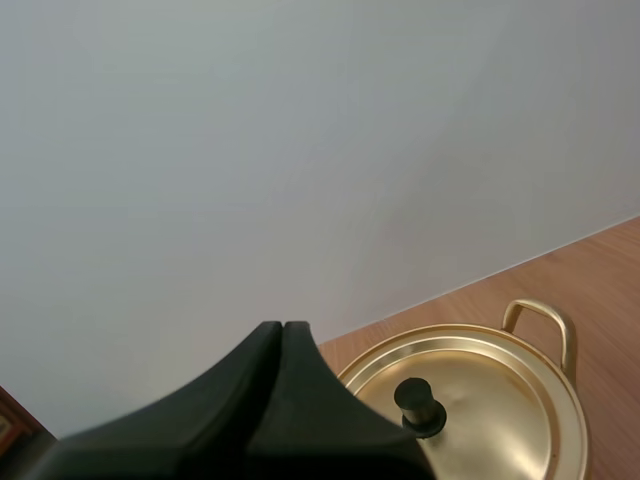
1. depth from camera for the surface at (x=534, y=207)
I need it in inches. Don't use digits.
sixteen inches
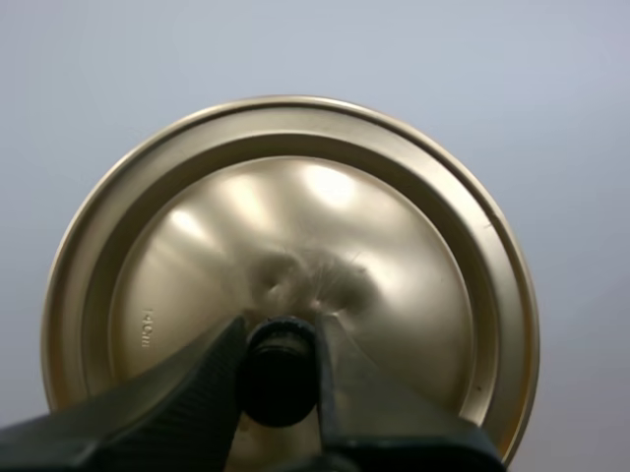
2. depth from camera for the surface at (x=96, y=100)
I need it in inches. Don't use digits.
eighteen inches
